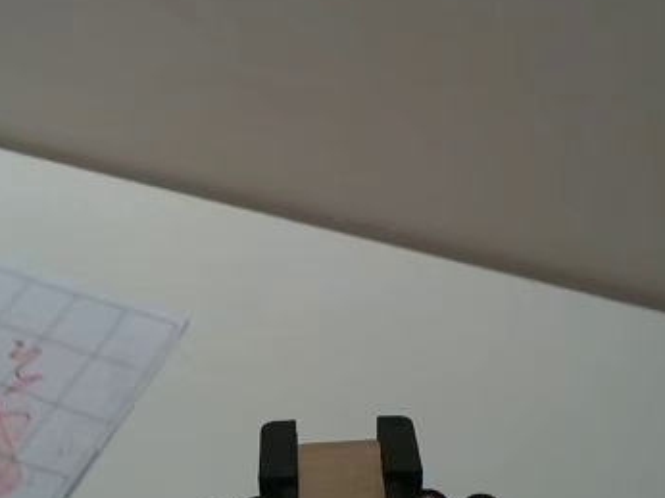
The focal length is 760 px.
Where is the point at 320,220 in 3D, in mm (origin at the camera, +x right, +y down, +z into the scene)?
(-7, -16, 407)

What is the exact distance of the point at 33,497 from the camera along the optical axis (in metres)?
0.27

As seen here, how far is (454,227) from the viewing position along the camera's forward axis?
1.278 feet

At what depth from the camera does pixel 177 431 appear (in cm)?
29.9

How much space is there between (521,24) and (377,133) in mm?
86

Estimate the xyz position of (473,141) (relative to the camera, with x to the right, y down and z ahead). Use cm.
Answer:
(6.6, -5.0, 35.5)

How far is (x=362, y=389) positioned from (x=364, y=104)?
133 millimetres

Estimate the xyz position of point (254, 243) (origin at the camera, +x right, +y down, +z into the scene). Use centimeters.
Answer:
(-3.9, -0.3, 38.2)

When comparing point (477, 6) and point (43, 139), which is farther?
point (43, 139)

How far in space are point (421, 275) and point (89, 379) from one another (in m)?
0.16

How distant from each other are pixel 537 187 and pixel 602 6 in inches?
3.60

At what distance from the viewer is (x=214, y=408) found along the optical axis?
0.31 m

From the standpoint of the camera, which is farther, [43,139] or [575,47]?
[43,139]

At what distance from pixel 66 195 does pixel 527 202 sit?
23.7cm

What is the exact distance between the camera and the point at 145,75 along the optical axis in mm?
382

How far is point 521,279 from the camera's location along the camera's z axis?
37.8 centimetres

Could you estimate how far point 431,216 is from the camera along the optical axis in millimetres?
389

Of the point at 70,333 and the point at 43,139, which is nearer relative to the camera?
the point at 70,333

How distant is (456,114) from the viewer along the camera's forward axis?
0.35 meters

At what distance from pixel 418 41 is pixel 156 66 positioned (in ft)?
0.44

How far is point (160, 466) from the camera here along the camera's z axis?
0.29 m
